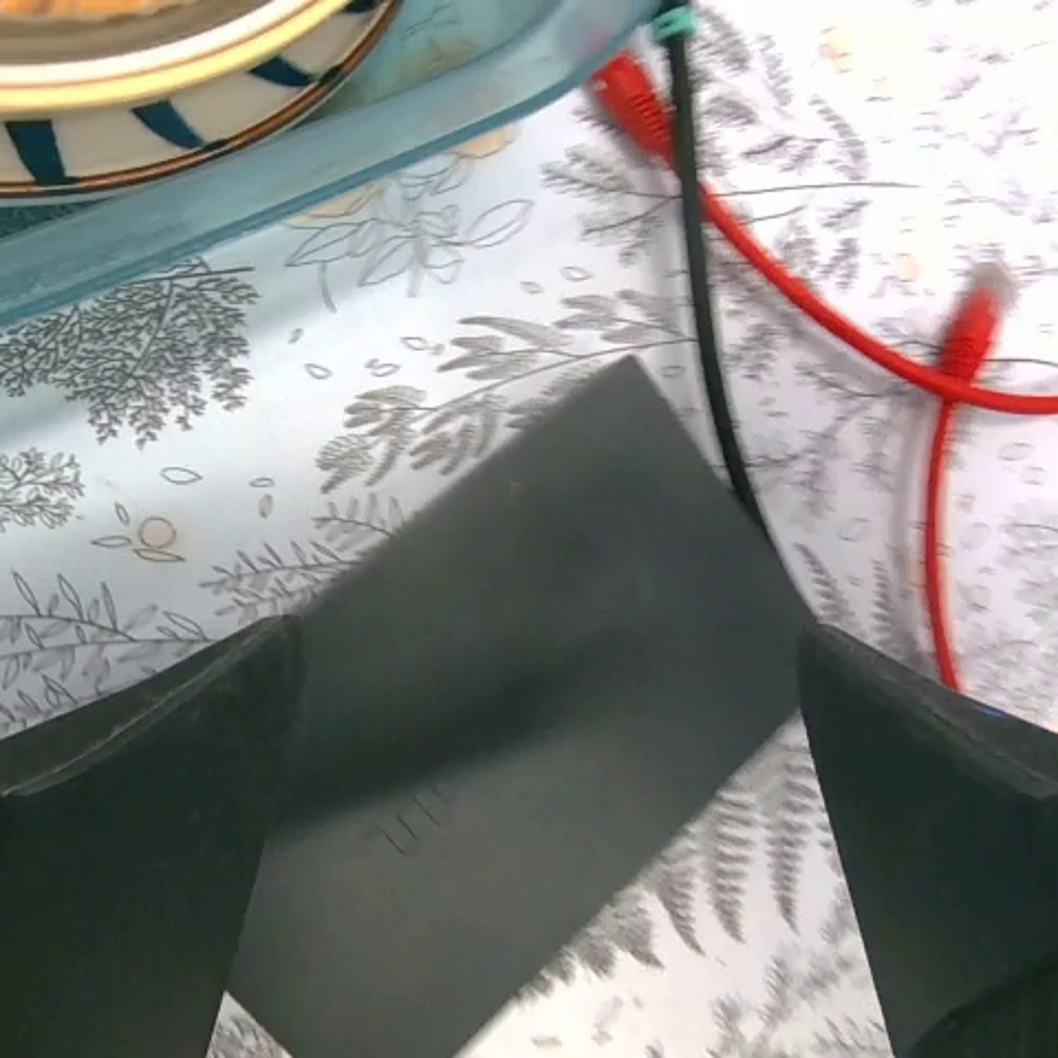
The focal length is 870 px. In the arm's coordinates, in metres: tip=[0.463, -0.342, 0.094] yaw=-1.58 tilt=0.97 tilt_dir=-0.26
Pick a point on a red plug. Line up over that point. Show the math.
Red plug: at (624, 89)
Where the gripper would land: (472, 625)
Error right in the image ≈ 0.042 m
Error up in the image ≈ 0.141 m
Image right, in the arm's axes = (cos(yaw), sin(yaw)) = (cos(-1.58), sin(-1.58)) = (-0.009, -1.000)
Image up, in the arm's axes = (-sin(yaw), cos(yaw)) = (1.000, -0.009)
Move = error right * image right + error up * image up = 0.042 * (-0.009, -1.000) + 0.141 * (1.000, -0.009) = (0.141, -0.043) m
New position = tip + move = (0.463, -0.342) + (0.141, -0.043) = (0.604, -0.385) m
Length of the move = sqrt(0.141^2 + (-0.043)^2) = 0.147 m
Lined up before the move (within 0.02 m)? 0.147 >= 0.02, so no
